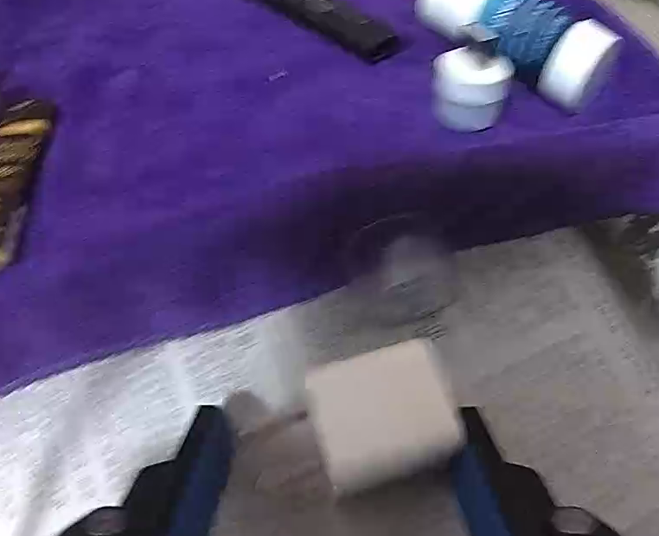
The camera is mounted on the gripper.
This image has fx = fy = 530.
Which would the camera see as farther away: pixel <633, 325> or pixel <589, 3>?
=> pixel <589, 3>
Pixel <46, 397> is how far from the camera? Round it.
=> 5 in
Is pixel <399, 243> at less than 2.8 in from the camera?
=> no
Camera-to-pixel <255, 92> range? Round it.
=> 7 in
